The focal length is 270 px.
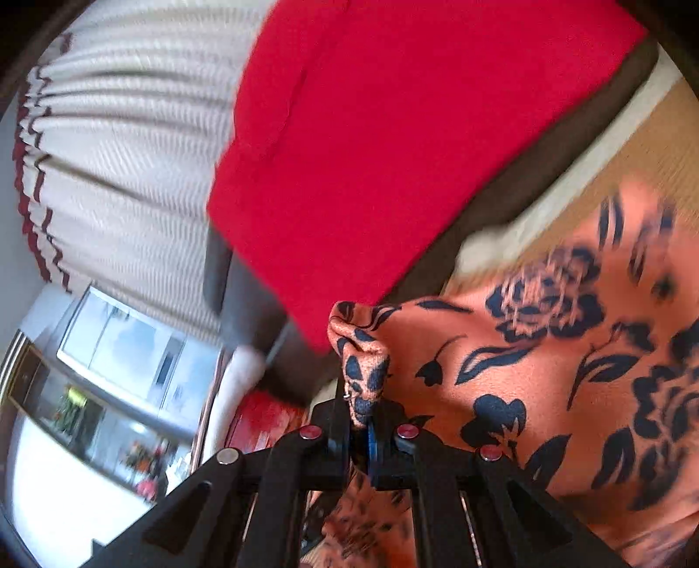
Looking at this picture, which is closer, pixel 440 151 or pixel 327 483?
pixel 327 483

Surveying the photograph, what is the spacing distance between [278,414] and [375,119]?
74.9 centimetres

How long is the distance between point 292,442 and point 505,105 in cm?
38.1

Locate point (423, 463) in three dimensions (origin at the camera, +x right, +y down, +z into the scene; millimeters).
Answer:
(20, 45, 66)

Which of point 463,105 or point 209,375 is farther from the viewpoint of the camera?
point 209,375

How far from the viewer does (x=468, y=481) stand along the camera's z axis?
0.204 feet

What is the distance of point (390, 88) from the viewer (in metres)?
0.287

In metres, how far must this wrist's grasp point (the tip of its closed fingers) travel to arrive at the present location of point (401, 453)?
0.056

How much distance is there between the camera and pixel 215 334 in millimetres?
1346

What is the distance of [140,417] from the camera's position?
1021 mm

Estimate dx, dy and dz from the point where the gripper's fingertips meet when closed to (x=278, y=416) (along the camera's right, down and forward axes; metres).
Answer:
(-0.217, 0.283, 0.583)

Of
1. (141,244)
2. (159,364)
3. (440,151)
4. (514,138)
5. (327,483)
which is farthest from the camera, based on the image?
(159,364)

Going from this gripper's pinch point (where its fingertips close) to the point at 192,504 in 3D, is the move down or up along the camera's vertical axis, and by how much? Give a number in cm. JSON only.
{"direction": "down", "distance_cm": 1.8}

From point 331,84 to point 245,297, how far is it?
636 mm

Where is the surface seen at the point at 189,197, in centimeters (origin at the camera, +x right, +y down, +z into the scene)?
(-62.5, -41.3, 82.7)

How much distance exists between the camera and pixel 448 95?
25.4 cm

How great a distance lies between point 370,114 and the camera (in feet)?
1.068

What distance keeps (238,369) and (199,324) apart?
31.69 inches

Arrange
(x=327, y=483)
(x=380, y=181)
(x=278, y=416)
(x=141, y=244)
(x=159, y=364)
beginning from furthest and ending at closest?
(x=159, y=364), (x=141, y=244), (x=278, y=416), (x=380, y=181), (x=327, y=483)

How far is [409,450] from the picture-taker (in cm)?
7.4

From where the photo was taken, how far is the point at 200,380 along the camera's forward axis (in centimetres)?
129.7

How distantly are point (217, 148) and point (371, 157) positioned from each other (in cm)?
65.7

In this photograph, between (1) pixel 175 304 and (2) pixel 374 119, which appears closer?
(2) pixel 374 119

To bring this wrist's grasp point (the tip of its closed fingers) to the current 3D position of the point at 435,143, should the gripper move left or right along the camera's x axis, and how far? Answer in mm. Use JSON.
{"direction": "right", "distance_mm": 109}

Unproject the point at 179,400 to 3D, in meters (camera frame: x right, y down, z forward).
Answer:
(-0.959, 0.521, 1.186)

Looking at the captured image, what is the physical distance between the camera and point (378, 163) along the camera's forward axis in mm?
362

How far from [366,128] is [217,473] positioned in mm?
427
